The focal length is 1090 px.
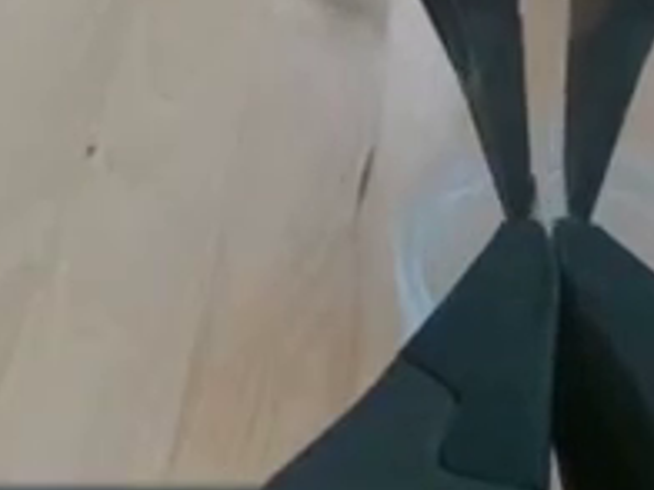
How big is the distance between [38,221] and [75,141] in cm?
3.4

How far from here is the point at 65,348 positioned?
30.7cm

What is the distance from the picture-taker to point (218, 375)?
1.011 feet

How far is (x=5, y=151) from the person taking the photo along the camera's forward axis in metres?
0.346

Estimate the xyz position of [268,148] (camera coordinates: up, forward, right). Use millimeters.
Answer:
(33, 365, -19)

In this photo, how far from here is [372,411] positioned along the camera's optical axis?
7.0 centimetres

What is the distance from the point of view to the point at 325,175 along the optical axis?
36.1cm

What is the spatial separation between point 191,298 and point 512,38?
0.122 meters

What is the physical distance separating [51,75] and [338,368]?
0.143m

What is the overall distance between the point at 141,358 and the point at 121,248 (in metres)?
0.039

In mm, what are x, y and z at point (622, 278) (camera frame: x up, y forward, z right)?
(-3, 89, 24)

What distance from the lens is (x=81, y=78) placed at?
37.1 centimetres

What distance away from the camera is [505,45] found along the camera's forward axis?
10.42 inches

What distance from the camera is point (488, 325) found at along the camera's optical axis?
81 millimetres

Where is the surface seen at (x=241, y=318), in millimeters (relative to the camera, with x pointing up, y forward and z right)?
(-20, 321, -23)

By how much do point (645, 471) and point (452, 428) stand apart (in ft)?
0.052

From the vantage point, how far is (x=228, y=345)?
1.032ft

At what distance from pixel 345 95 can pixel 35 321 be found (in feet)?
0.447
